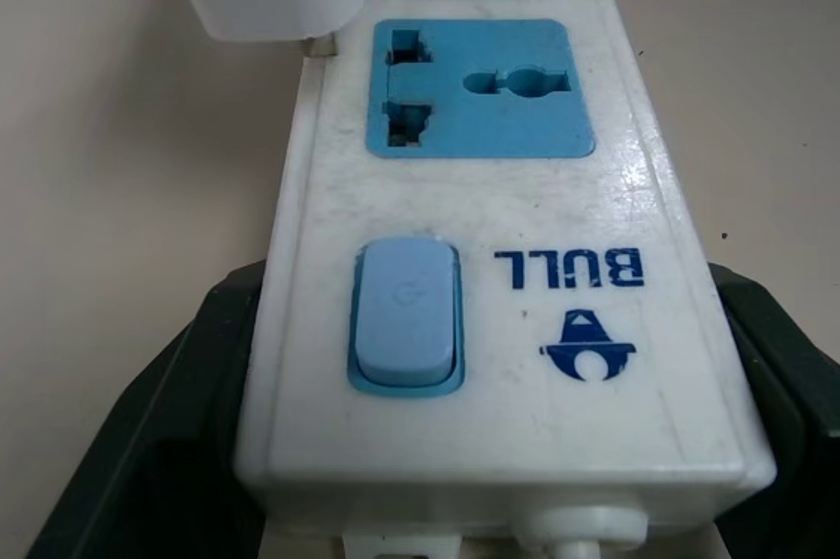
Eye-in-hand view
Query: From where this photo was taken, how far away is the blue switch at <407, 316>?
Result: 6.4 cm.
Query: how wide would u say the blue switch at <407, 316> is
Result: 1.3 cm.
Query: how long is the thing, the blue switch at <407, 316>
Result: 1.8 cm.
